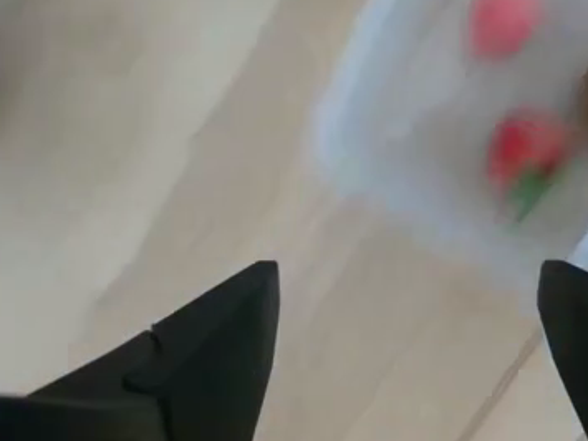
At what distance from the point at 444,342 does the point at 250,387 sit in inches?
7.27

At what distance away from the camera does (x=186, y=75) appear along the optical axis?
266mm

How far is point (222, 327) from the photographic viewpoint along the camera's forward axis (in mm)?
79

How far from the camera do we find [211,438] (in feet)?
0.25

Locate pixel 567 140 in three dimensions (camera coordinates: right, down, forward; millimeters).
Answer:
(123, -36, 226)

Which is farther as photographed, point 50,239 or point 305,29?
point 50,239

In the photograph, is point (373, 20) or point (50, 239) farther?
point (50, 239)

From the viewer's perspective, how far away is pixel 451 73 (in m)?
0.23

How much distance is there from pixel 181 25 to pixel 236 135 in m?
0.06

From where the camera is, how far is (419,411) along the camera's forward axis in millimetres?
263

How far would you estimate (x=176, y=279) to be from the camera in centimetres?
28.4

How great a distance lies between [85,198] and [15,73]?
2.84 inches

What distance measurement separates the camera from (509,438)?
0.25 m

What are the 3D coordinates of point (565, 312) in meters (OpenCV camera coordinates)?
(0.048, 0.016, 0.089)

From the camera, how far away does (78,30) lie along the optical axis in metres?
0.28

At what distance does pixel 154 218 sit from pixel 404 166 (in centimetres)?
12.8

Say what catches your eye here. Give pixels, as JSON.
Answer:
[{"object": "clear plastic rectangular tub", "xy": [583, 108]}]
